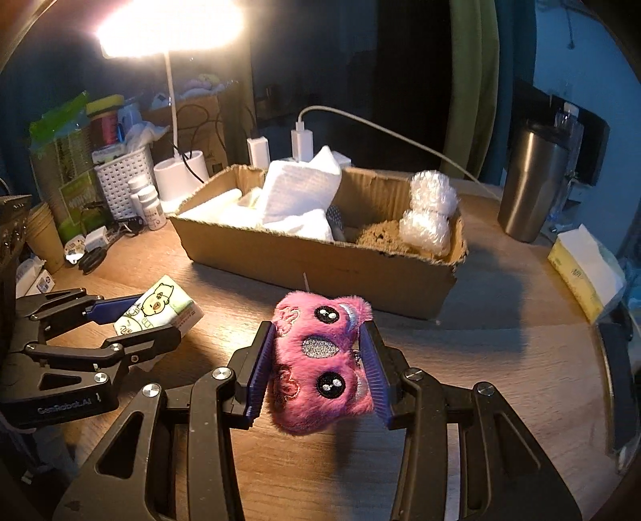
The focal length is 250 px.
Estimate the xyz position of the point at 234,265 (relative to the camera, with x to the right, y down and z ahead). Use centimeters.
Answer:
(-7.7, 0.3, 22.2)

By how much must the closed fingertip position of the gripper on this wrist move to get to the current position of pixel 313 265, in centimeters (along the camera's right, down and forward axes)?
(-0.3, -3.4, 5.2)

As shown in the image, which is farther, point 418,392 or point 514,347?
point 514,347

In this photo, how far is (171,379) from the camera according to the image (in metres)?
0.152

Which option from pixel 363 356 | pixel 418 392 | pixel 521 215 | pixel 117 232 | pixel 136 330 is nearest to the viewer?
pixel 418 392

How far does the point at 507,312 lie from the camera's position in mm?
182

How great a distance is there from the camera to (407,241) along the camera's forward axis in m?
0.201

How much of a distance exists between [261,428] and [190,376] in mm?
69

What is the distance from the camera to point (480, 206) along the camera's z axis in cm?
33.4

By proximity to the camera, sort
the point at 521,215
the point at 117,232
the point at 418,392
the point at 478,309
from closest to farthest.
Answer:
the point at 418,392 < the point at 478,309 < the point at 521,215 < the point at 117,232

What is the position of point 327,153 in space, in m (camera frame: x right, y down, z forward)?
(0.012, -0.120, 0.255)

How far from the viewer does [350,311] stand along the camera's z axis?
0.122 metres

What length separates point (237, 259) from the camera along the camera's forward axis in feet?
0.702

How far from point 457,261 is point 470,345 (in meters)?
0.080

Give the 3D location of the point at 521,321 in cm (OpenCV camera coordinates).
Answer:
(19.6, 5.7, 17.1)

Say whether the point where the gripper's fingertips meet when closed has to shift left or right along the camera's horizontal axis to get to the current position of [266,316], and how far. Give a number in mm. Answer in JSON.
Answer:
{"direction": "left", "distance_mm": 43}

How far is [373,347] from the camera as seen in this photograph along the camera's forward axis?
9.5 centimetres

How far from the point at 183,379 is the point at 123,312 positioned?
0.229 ft

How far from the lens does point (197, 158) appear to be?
0.345 meters

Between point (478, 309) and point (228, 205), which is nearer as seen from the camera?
point (478, 309)

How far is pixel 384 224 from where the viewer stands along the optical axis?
0.233 metres

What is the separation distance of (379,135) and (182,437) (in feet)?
2.927

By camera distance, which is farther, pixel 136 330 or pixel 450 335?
pixel 450 335

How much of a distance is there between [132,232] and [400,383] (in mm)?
393

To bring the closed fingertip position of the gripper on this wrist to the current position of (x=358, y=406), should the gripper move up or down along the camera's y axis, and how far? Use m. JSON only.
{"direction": "down", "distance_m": 0.024}

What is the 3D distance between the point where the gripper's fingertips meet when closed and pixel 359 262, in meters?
0.056

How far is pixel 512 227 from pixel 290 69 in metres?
0.672
